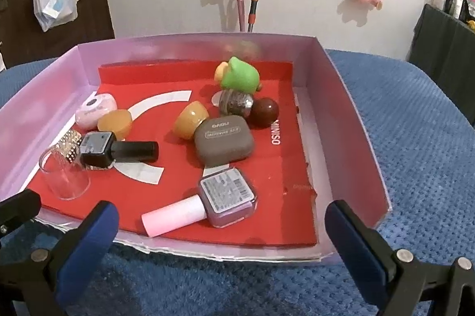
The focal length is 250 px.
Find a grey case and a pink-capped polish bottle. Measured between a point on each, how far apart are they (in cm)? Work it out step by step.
Grey case: at (225, 139), depth ≈ 20.4 cm
Pink-capped polish bottle: at (208, 205), depth ≈ 15.5 cm
Offset across the image ≈ 4.2 cm
Depth offset = 20.4 - 15.5 = 4.9 cm
Total distance = √(offset across the image² + depth offset²) = √(4.2² + 4.9²) = 6.5 cm
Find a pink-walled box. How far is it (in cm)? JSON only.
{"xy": [347, 117], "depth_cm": 15.7}
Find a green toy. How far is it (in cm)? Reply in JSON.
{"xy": [239, 76], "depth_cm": 24.8}
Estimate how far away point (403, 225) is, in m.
0.145
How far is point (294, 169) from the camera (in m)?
0.196
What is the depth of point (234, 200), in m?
0.157
